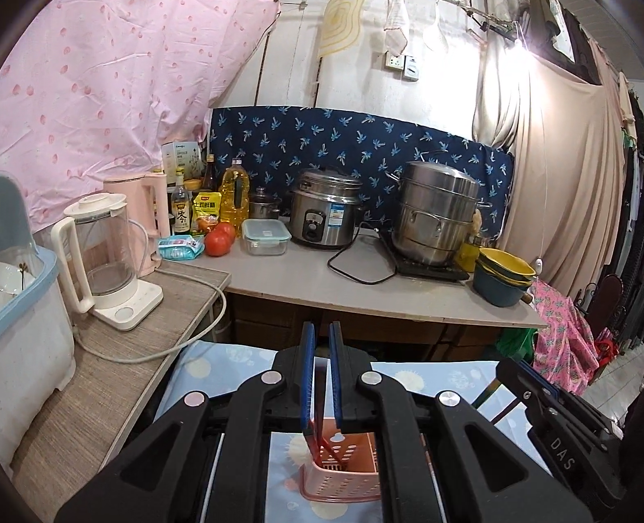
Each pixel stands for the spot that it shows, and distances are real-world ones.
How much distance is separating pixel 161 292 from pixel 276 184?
79.8 cm

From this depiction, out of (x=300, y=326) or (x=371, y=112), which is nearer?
(x=300, y=326)

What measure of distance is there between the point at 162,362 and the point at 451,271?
0.859m

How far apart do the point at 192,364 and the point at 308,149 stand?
93.1 cm

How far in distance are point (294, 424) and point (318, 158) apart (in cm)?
108.2

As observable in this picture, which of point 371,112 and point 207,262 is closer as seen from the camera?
point 207,262

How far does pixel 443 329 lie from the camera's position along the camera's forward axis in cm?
77.4

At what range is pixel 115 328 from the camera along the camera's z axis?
1.112ft

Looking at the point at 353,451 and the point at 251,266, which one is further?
the point at 251,266

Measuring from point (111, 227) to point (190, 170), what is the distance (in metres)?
0.708

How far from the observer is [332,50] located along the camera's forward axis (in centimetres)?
72.5

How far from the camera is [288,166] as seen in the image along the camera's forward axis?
105.9 cm

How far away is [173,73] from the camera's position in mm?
592

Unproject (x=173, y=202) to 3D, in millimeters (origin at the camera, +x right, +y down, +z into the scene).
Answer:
(-524, -208, 761)

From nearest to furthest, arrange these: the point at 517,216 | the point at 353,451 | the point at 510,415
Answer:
1. the point at 353,451
2. the point at 510,415
3. the point at 517,216

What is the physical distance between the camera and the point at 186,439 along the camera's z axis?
0.043 m

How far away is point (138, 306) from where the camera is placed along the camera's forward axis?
1.244 ft

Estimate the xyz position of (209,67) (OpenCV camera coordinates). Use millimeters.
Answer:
(-437, -755, 691)

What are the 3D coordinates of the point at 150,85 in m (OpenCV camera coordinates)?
(-0.548, -0.567, 0.516)

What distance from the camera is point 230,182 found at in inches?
31.88

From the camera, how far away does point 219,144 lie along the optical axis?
1.016 metres

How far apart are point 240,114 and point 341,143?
47.6 cm

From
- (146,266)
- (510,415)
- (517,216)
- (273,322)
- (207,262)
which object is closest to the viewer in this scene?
(510,415)
